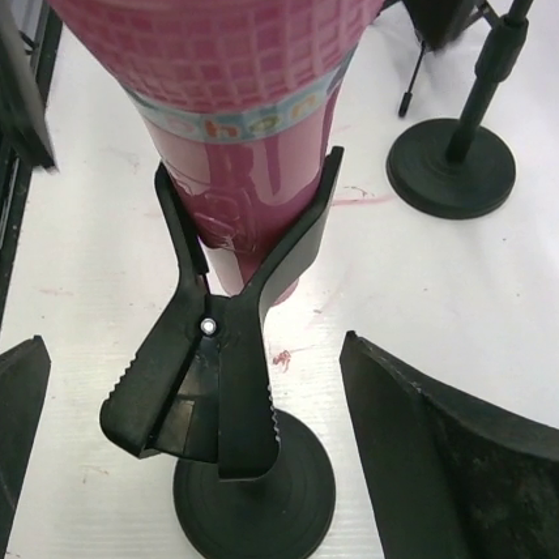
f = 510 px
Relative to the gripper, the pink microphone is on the right.
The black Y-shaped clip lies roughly 3.8 cm from the fingertips.
